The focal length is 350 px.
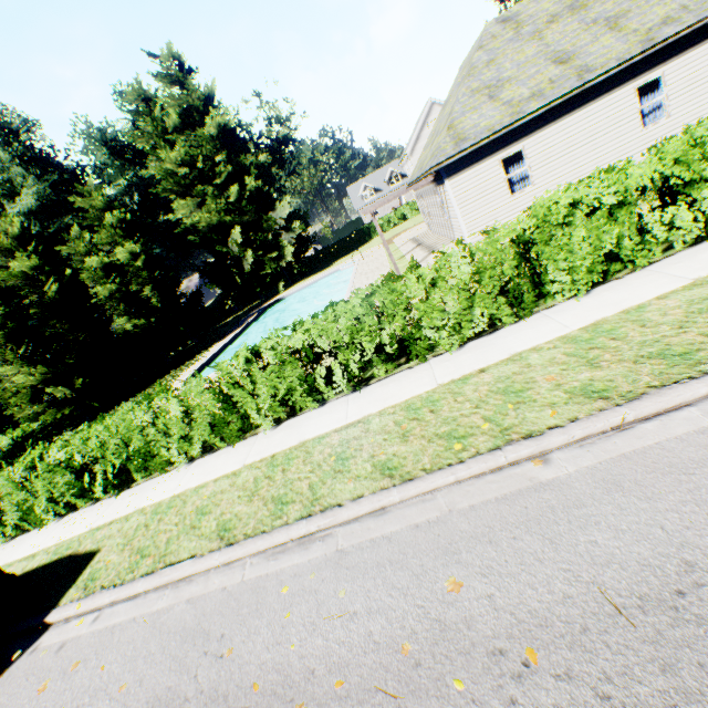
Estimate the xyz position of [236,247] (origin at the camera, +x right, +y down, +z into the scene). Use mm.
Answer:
(-12200, -11054, 36656)

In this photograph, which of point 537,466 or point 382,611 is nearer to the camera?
point 382,611

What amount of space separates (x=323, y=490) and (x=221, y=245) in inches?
1519

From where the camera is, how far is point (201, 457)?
8.19 meters

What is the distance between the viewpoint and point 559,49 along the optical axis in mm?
13758

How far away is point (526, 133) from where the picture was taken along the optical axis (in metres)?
13.4

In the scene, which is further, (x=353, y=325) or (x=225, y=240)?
(x=225, y=240)

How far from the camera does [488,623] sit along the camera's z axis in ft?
9.02

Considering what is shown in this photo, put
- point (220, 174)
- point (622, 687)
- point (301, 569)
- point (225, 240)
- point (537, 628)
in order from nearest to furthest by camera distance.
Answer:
1. point (622, 687)
2. point (537, 628)
3. point (301, 569)
4. point (220, 174)
5. point (225, 240)

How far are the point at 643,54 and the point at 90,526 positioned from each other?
21410 millimetres

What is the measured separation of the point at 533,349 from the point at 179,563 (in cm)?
618

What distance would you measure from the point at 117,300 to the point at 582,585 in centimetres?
3426

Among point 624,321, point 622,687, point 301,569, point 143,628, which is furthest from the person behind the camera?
point 624,321

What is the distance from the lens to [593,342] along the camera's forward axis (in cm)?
502

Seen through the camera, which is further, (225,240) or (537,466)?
(225,240)

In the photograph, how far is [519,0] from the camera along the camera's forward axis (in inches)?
1548

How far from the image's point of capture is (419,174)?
697 inches

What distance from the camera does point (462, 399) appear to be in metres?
5.30

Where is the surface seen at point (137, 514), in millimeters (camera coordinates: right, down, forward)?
(-4351, 3238, 7121)

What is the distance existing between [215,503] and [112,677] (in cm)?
236

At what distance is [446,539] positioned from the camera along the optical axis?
3.55m

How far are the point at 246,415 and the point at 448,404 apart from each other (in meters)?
4.72

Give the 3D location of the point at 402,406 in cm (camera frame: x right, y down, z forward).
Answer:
(81, 88, 595)
